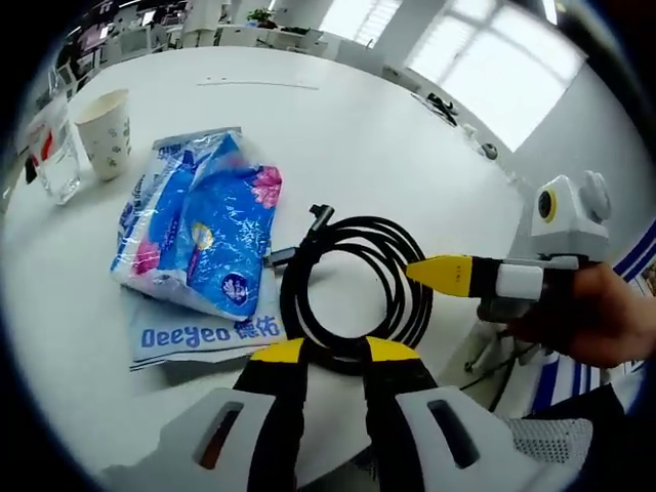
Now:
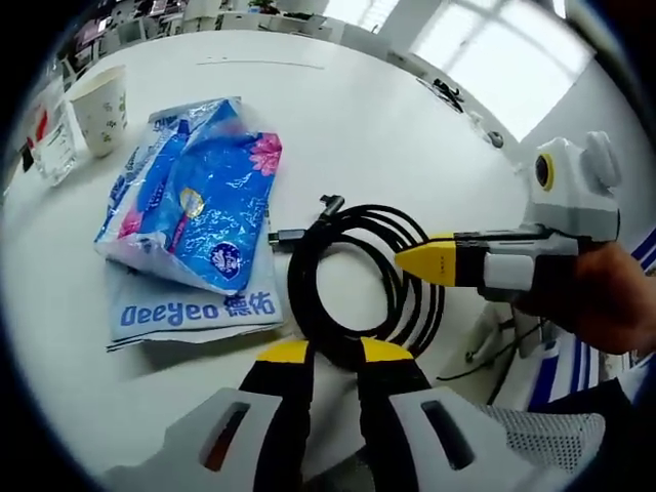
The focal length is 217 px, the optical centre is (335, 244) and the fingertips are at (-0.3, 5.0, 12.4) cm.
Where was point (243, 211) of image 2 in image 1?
[248, 244]
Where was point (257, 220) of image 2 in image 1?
[262, 252]
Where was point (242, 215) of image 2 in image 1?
[248, 248]
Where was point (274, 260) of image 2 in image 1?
[275, 285]
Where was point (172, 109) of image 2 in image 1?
[176, 137]
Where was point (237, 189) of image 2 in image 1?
[242, 222]
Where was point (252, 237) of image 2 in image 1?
[257, 267]
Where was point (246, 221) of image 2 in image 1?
[251, 253]
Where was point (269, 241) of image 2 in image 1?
[267, 265]
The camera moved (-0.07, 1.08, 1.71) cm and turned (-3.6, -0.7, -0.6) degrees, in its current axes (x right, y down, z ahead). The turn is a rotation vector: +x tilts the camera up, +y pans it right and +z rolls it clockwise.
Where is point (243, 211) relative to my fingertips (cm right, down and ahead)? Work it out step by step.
Same point in image 1: (248, 244)
Lens distortion: too large to triangulate
Depth: about 13.2 cm
Right of the camera: about -6.0 cm
Down from the camera: about -2.2 cm
From the fingertips = (right, down, depth) - fingertips = (-6.0, -2.2, 13.2) - (-0.3, 5.0, 12.4) = (-5.7, -7.2, 0.8) cm
Between the fingers? no
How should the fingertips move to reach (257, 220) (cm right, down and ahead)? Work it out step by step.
Same point in image 1: (262, 252)
Lens distortion: small
With the camera's turn undone = (262, 252) rotated by (3.6, 0.7, 0.6) degrees = (265, 238)
Parallax in y = 238 - 220 = 18 px
Pixels from centre = 238 - 244 = -6 px
Depth = (focal length * move down - pixels from centre * move ahead) / parallax = (217 * 1.08 - (-6) * 1.71) / 18 = (234.36 - (-10.26)) / 18 = 244.62 / 18 = 13.6 cm
Right of the camera: about -5.1 cm
Down from the camera: about -1.6 cm
From the fingertips = (right, down, depth) - fingertips = (-5.1, -1.6, 13.6) - (-0.3, 5.0, 12.4) = (-4.8, -6.6, 1.2) cm
Between the fingers? no
